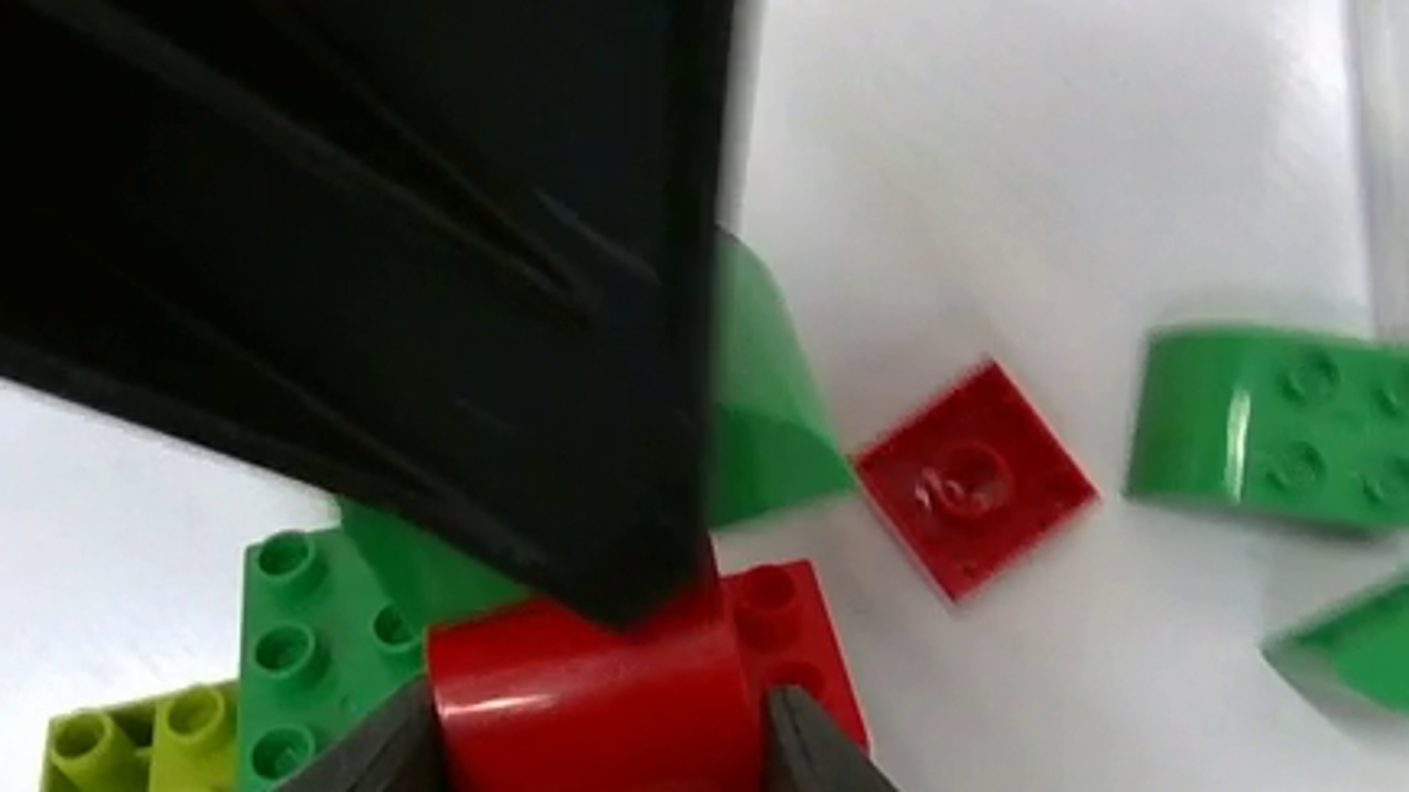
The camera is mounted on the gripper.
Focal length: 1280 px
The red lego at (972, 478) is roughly 1.2 inches across.
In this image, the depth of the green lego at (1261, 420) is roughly 8.7 inches.
